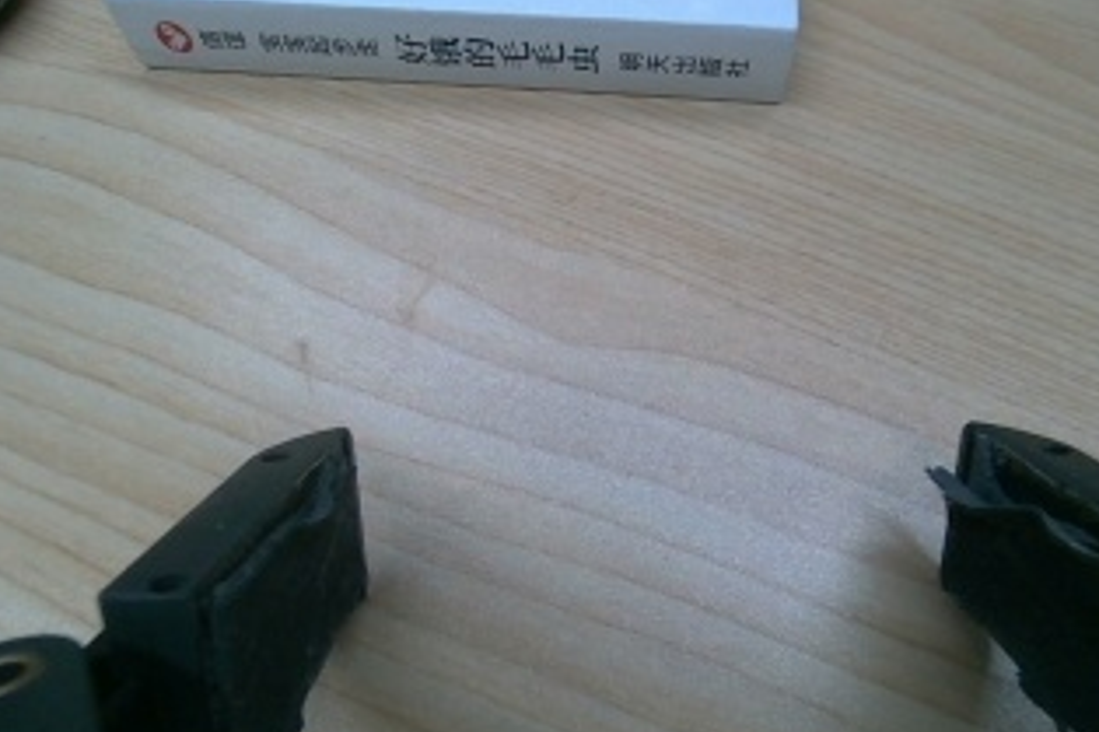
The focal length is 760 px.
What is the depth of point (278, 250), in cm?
13.2
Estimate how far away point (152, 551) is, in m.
0.062
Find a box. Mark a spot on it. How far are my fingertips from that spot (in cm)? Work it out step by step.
Where the fingertips would meet: at (650, 457), depth ≈ 11.2 cm
Box: at (656, 43), depth ≈ 14.1 cm
Ahead = object depth − fingertip depth = 14.1 − 11.2 = 2.9 cm
Right of the fingertips ≈ 0.3 cm
Down from the fingertips ≈ -7.5 cm
Distance = √(ahead² + right² + down²) = √(2.9² + 0.3² + (-7.5)²) = 8.0 cm
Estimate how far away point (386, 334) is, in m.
0.123
